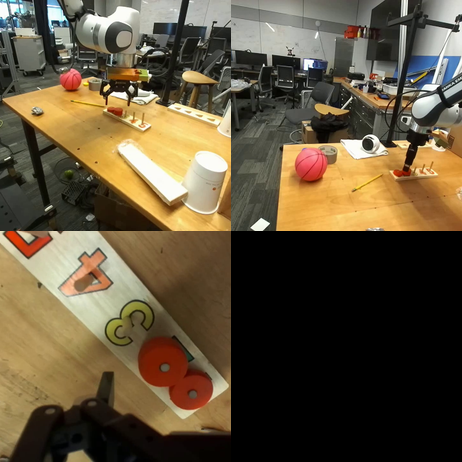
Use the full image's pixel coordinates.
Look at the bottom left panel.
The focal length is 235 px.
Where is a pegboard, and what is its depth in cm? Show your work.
Location: (97, 306)
Endpoints: (89, 329), (138, 278)
Apparent size = √((138 - 89)² + (329 - 278)²) = 71 px
Physical size ≈ 5.5 cm
Distance = focal length × physical size / apparent size = 235 × 5.5 / 71 = 18.2 cm
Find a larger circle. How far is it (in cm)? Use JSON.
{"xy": [163, 362], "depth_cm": 16.7}
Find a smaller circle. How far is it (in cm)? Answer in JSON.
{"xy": [192, 391], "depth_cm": 19.0}
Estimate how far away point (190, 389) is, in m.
0.191
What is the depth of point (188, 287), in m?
0.183
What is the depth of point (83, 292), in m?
0.174
